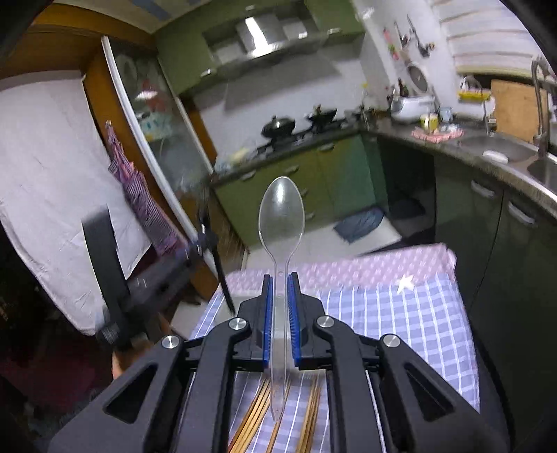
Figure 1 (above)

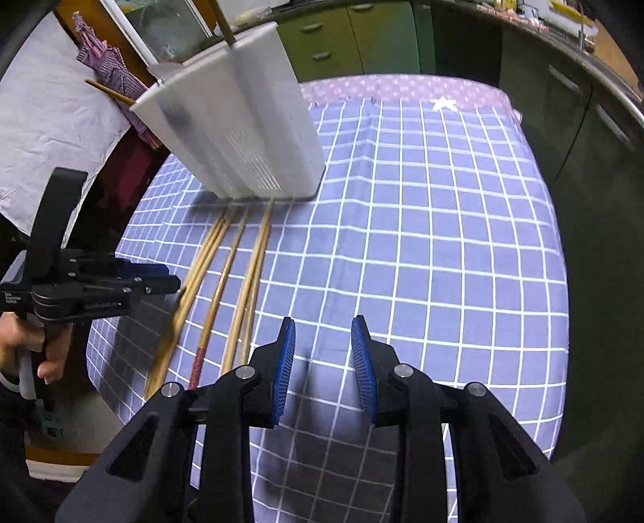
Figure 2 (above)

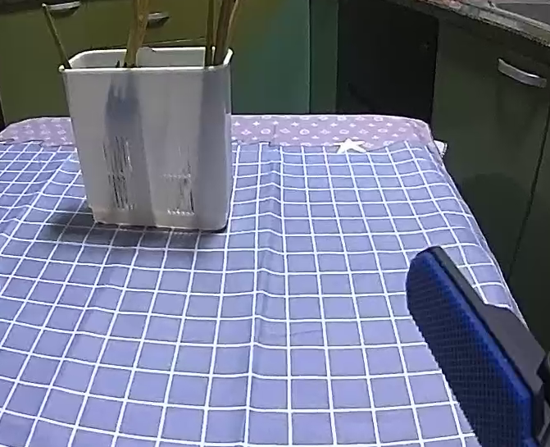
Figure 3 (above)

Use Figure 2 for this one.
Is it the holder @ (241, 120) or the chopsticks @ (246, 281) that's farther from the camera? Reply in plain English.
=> The chopsticks is the more distant one.
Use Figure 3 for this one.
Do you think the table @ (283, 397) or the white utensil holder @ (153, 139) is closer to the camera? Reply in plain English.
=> It's the table.
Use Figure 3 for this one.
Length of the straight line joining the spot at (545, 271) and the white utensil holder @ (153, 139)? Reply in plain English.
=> roughly 81 centimeters
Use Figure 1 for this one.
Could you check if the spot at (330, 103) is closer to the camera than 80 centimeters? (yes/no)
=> no
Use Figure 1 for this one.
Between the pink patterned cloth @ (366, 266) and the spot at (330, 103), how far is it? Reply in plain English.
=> About 188 centimeters.
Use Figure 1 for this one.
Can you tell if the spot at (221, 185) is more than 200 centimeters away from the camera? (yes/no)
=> no
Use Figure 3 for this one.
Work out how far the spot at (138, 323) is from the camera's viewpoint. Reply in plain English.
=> About 36 centimeters from the camera.
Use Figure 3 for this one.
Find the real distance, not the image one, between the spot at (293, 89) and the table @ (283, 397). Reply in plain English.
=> Looks like 182 centimeters.
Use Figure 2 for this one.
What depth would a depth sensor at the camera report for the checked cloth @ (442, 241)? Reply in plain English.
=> It's roughly 18 centimeters from the lens.
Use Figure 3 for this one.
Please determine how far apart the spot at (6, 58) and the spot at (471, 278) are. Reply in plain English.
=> Straight line: 180 centimeters.
